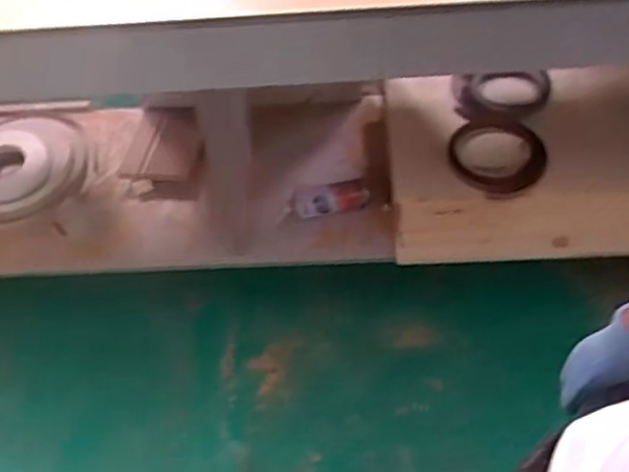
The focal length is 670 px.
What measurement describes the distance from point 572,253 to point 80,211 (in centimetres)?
110.8

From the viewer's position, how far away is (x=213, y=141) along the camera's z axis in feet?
5.559

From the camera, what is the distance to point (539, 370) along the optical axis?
1509mm

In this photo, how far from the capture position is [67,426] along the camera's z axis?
5.281 ft

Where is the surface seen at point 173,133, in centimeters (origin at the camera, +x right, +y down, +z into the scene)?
(-35.3, -25.7, 167.7)

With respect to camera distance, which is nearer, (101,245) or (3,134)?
(101,245)

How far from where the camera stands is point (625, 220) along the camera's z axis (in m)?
1.399

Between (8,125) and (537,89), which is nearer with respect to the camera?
(537,89)

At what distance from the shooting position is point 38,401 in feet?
5.382

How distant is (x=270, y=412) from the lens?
1551mm

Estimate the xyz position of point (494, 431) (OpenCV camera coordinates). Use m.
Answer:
(0.406, 0.440, 1.509)

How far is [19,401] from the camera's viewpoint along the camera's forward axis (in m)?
1.641

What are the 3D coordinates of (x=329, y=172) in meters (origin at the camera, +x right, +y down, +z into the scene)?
(0.037, -0.161, 1.683)

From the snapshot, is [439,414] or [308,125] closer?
[439,414]

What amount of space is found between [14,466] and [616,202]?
4.852ft

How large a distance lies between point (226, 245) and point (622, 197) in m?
0.841

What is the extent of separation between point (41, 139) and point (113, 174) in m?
0.221

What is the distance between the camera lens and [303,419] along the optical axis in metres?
1.532

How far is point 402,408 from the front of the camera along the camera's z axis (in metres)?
1.512

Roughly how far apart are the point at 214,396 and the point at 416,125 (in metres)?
0.813

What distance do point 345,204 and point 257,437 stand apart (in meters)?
0.561
